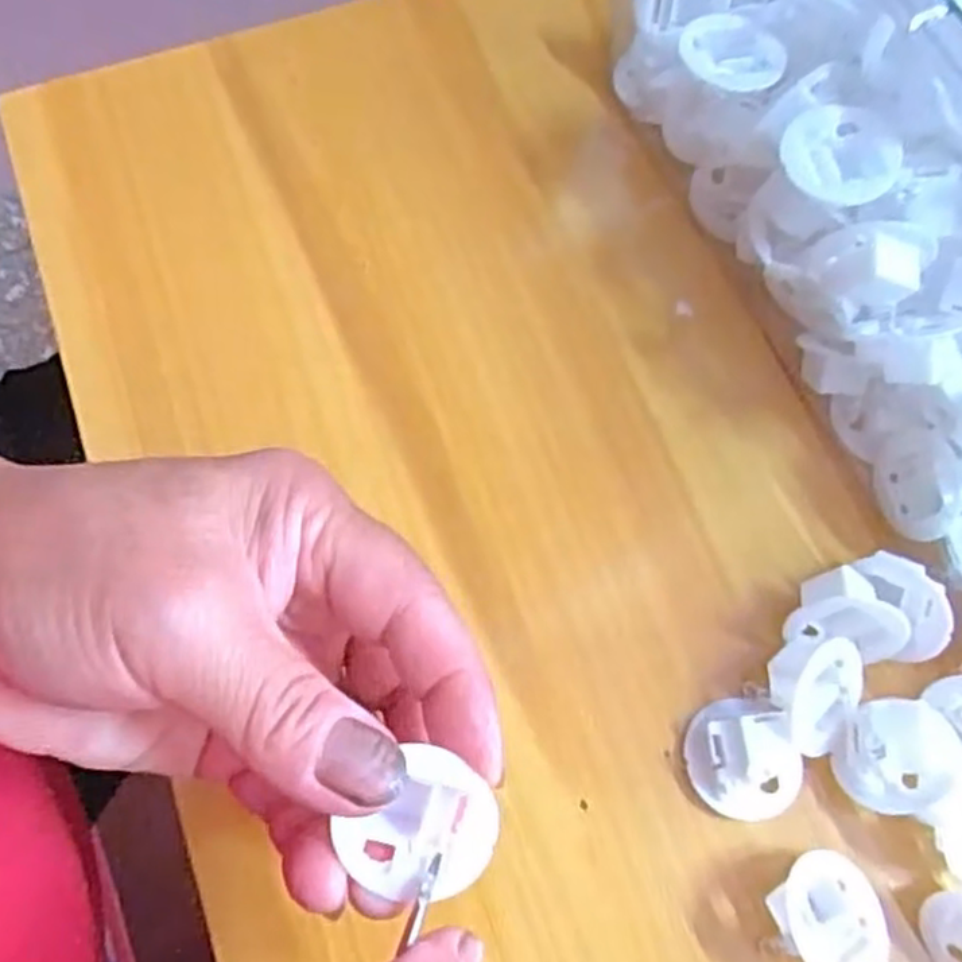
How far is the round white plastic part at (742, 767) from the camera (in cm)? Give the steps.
Opposite edges: (741, 697), (741, 821)
Real size: about 3.4 cm
Size in the image = 821 - 697 = 124 px
Focal length: about 940 px
Depth = focal length * real size / size in the image = 940 * 3.4 / 124 = 25.8 cm
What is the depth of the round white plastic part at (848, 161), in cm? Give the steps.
Opposite edges: (779, 155), (903, 155)
Real size: about 3.5 cm
Size in the image = 903 - 779 = 124 px
Depth = focal length * real size / size in the image = 940 * 3.5 / 124 = 26.5 cm
